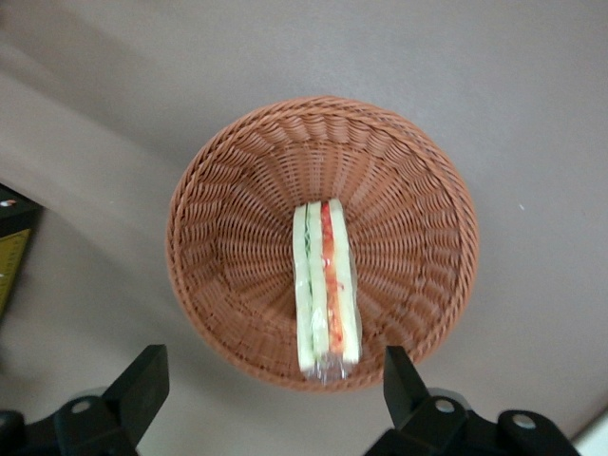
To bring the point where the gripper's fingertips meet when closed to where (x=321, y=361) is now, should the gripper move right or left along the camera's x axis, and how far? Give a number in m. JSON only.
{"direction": "right", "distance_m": 0.024}

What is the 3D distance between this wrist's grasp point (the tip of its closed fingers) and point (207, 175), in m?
0.216

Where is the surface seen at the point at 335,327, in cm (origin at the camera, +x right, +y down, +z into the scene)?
(2.4, 7.6, 29.9)

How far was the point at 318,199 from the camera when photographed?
0.365 metres

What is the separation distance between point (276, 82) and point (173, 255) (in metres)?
0.194

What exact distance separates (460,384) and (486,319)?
0.291 feet

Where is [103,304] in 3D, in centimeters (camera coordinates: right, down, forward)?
(-24.1, 8.5, 43.4)

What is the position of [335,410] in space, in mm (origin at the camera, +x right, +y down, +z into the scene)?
(36, 221, 457)

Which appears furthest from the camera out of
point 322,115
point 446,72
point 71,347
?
point 71,347

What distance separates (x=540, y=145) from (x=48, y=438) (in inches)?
16.43

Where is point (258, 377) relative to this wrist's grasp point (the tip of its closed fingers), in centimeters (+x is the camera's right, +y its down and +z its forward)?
(-3.8, 9.8, 21.9)

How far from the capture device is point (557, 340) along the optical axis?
0.413 meters

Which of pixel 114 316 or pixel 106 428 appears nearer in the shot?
pixel 106 428

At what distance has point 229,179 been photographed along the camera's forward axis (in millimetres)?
361

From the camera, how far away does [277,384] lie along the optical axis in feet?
1.262

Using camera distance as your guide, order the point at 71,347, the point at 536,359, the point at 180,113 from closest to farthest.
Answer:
the point at 180,113 < the point at 536,359 < the point at 71,347

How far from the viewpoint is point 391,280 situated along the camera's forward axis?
39.0 centimetres

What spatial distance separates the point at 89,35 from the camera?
35.2 centimetres

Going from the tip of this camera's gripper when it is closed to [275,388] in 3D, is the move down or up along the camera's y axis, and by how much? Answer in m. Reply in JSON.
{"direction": "down", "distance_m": 0.139}

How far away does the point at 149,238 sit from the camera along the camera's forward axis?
40.7cm

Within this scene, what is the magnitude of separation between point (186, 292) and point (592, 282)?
1.395ft

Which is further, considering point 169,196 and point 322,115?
point 169,196

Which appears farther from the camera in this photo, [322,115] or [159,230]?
[159,230]

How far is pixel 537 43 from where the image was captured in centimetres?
33.3

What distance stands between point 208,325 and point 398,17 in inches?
13.64

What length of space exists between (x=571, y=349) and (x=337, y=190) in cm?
32.5

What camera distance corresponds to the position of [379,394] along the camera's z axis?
0.446m
